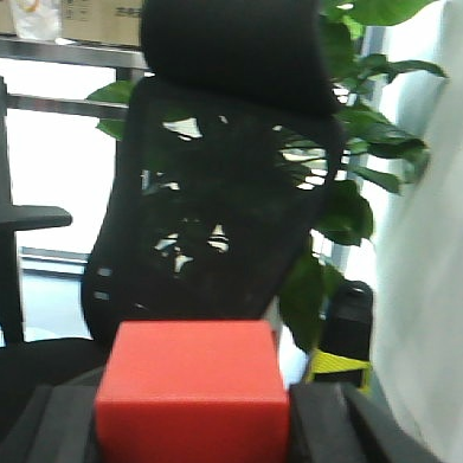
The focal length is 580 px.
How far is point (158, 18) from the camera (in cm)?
95.1
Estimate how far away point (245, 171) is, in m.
1.01
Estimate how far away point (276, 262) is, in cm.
94.4
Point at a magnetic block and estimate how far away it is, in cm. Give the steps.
Position in the image: (192, 432)
Edge pixels: (97, 438), (287, 438)
Size in pixels = 287 - 97 = 190 px
Actual size ~ 3.1 cm
Depth = focal length * actual size / size in pixels = 580 * 3.1 / 190 = 9.5 cm
